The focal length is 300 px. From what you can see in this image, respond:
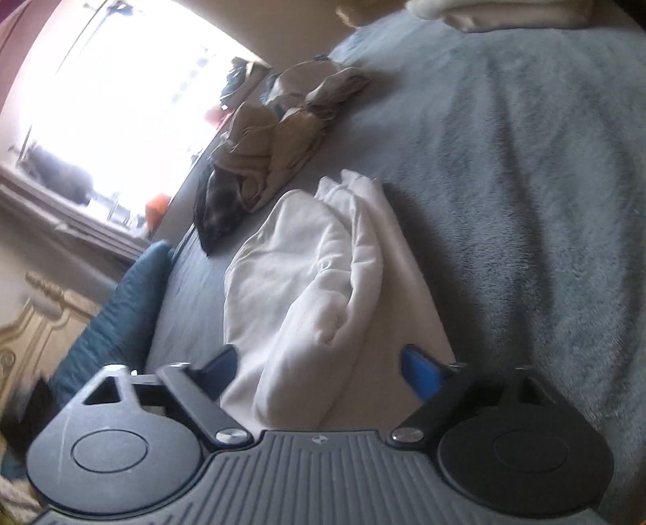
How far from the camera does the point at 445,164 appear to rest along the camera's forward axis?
0.25 meters

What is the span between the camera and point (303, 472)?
4.7 centimetres

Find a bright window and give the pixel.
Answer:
(121, 101)

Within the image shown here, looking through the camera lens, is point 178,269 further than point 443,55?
Yes

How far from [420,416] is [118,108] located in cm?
281.8

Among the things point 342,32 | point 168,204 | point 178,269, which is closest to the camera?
point 178,269

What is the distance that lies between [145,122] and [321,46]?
152.0 centimetres

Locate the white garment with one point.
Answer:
(307, 283)

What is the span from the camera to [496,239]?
0.599 ft

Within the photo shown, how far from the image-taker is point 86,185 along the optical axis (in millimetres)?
1693

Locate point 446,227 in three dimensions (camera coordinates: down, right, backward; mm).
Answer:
(-43, 98, -221)

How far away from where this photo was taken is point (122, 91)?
172.1 cm

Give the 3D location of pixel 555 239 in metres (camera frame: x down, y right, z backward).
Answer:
(-0.027, 0.148, -0.148)

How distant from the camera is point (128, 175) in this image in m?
2.07

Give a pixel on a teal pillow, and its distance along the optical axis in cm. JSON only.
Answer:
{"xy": [117, 307], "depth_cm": 93.0}

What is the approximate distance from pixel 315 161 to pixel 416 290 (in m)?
0.35

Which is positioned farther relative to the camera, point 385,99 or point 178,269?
point 178,269

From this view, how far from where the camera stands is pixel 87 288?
143.8cm

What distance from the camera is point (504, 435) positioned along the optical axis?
53mm

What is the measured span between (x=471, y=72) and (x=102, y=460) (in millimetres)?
427
